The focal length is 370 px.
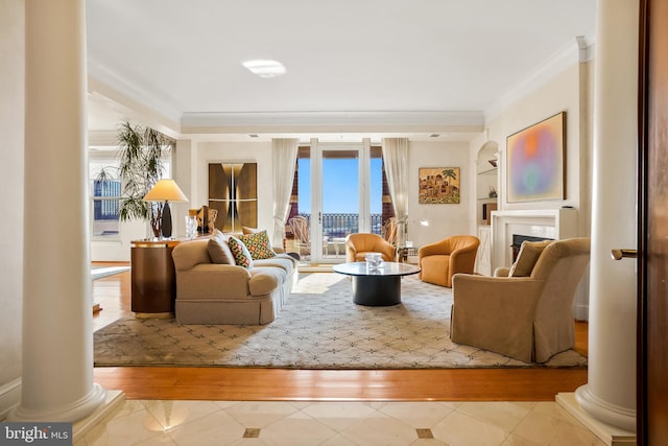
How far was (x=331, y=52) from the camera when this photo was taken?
13.4 feet

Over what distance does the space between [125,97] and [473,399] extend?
17.7 ft

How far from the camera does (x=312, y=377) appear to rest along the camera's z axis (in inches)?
103

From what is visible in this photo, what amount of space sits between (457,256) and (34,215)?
469cm

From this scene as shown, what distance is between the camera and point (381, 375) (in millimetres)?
2629

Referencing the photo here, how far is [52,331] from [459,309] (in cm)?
281

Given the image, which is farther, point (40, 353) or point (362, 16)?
point (362, 16)

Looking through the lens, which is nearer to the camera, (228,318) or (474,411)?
(474,411)

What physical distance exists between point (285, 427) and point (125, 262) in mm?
7774

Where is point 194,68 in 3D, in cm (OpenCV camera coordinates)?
(-170, -189, 452)

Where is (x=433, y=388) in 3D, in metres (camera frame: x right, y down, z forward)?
(0.66, 1.09, 2.44)

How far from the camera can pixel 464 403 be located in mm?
2242

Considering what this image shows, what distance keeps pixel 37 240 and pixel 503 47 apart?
4.43m

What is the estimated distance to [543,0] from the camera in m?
3.13

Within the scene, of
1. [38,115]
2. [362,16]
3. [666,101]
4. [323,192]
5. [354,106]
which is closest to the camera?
[666,101]

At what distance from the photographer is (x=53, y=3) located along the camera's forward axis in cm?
188

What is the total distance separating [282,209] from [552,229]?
16.0ft

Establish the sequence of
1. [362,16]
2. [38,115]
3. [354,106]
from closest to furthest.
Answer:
[38,115] < [362,16] < [354,106]

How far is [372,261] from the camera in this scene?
4883 mm

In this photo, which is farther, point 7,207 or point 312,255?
point 312,255

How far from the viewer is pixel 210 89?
5266 millimetres

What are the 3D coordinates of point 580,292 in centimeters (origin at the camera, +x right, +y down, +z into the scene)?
(264, 75, 396)

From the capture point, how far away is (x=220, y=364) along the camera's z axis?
9.16 ft
